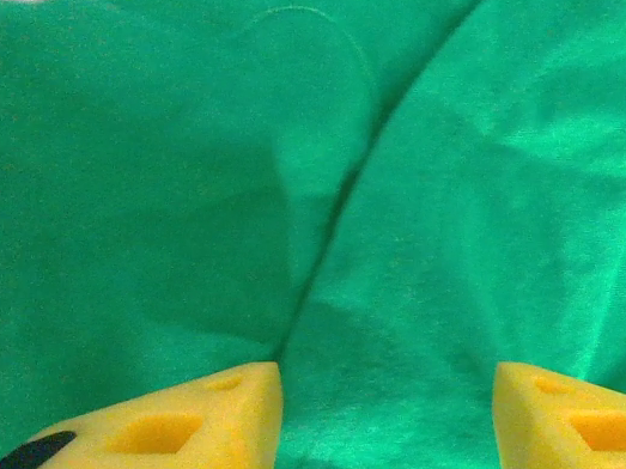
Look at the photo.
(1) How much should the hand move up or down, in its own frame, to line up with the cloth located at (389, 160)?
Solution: 0.036m up
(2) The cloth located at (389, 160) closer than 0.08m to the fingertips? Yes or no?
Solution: yes
